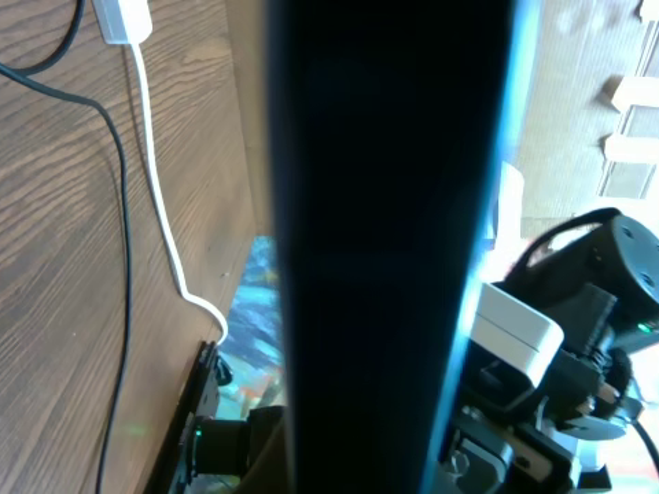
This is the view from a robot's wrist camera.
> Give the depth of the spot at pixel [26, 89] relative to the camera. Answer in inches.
11.9 in, roughly.
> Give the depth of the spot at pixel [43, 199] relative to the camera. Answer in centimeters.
About 31.8 cm.
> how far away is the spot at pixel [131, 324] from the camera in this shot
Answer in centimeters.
It's roughly 44.5 cm from the lens.
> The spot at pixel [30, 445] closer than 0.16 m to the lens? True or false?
false
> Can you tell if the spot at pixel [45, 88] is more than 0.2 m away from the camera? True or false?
true
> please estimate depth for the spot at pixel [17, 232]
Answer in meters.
0.295 m or so.
